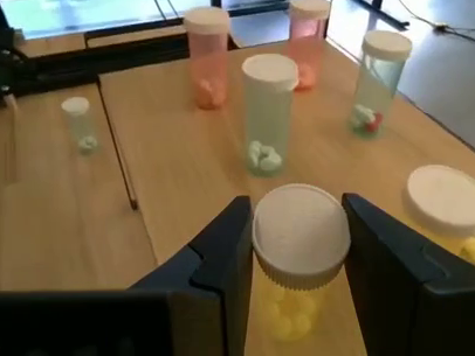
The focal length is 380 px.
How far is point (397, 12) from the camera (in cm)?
304.6
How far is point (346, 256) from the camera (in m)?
0.088
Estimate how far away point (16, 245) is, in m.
0.336
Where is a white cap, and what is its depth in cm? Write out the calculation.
Position in the image: (300, 222)
Endpoints: (301, 185), (301, 288)
Size in the image = 288 - 185 = 103 px
Actual size ≈ 2.6 cm
Distance from the camera = focal length · actual size / size in the image = 380 · 2.6 / 103 = 9.6 cm
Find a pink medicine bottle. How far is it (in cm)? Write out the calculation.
Position in the image: (206, 19)
Endpoints: (207, 7), (207, 109)
Size in the image = 109 - 7 = 102 px
Actual size ≈ 6.4 cm
Distance from the camera = focal length · actual size / size in the image = 380 · 6.4 / 102 = 23.8 cm
